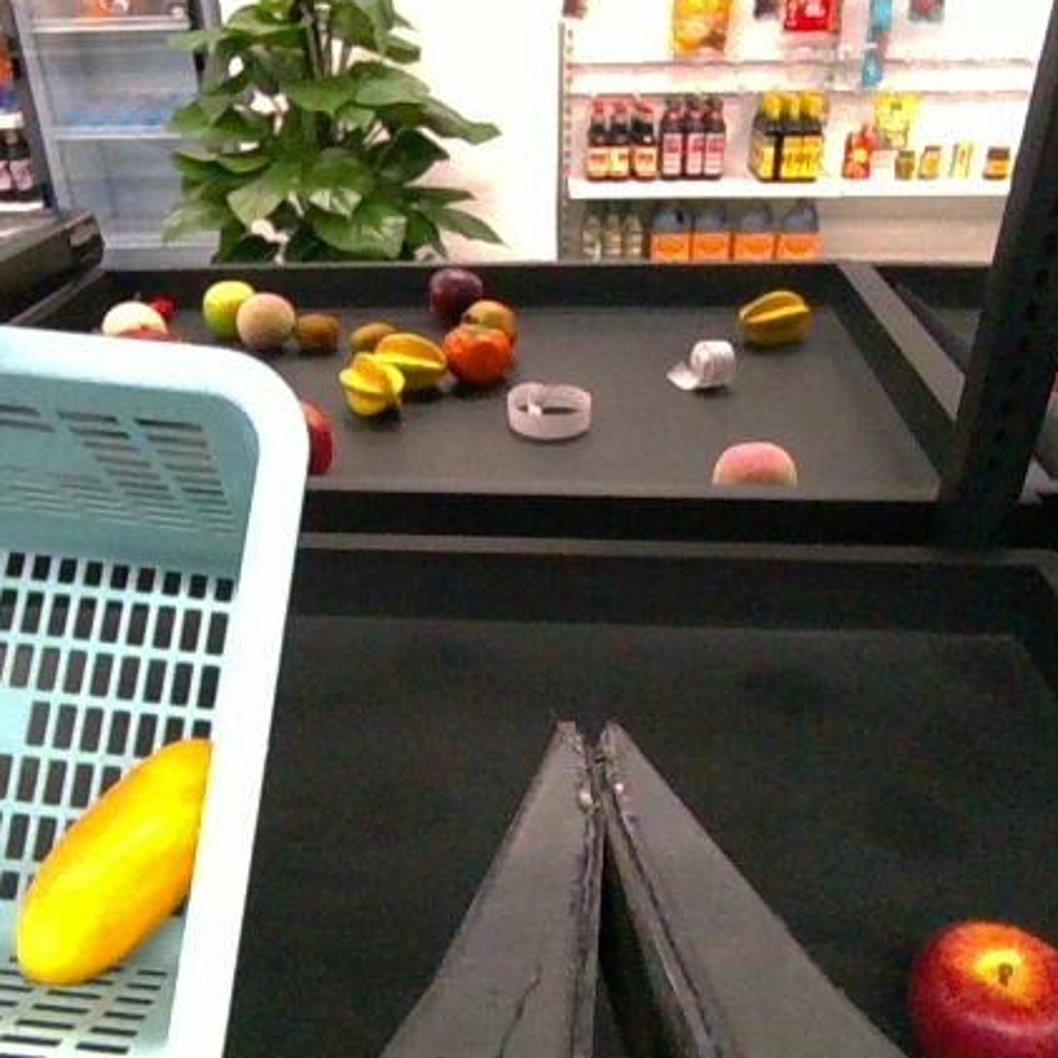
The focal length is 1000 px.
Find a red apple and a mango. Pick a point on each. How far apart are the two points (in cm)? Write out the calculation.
Red apple: at (1001, 1006), depth ≈ 47.4 cm
Mango: at (119, 868), depth ≈ 42.0 cm
Offset across the image ≈ 41.0 cm
Depth offset = 47.4 − 42.0 = 5.4 cm
Total distance = √(offset across the image² + depth offset²) = √(41.0² + 5.4²) = 41.4 cm
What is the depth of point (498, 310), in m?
1.313
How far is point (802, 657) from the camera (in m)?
0.787
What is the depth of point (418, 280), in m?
1.520
